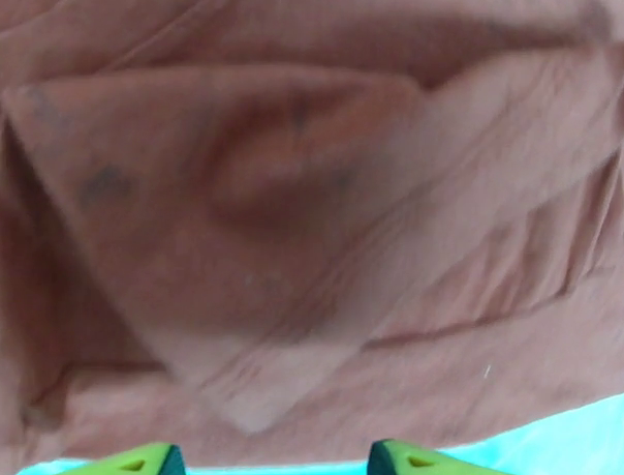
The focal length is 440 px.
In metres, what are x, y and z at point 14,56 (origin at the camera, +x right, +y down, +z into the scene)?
(-0.066, -0.042, 0.074)

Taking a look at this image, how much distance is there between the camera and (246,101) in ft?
0.29

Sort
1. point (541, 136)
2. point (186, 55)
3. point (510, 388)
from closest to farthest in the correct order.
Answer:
1. point (186, 55)
2. point (541, 136)
3. point (510, 388)

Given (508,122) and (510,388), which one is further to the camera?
(510,388)

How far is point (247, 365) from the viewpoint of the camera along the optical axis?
106 mm

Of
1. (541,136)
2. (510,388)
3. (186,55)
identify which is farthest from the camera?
(510,388)

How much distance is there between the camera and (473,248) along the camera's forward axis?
0.12 meters

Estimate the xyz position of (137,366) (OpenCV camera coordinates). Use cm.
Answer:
(-4.5, 3.4, 10.3)

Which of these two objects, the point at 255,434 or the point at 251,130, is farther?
the point at 255,434

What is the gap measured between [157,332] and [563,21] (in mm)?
161

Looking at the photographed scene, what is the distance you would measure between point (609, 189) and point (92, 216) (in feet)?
0.57

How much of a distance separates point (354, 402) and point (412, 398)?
2.1 cm

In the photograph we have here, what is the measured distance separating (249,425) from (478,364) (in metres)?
0.08

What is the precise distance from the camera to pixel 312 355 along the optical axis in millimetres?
112

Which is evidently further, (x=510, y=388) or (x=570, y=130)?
(x=510, y=388)

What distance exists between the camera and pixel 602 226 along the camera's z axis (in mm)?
153

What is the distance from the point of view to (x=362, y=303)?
0.11 m

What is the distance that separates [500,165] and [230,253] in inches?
2.87

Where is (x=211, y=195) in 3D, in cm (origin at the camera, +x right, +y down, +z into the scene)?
(-2.2, -0.9, 9.2)

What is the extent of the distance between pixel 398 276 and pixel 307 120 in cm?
4.6

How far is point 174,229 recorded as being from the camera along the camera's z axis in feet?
0.30

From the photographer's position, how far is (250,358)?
105mm

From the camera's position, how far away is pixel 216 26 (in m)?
0.09
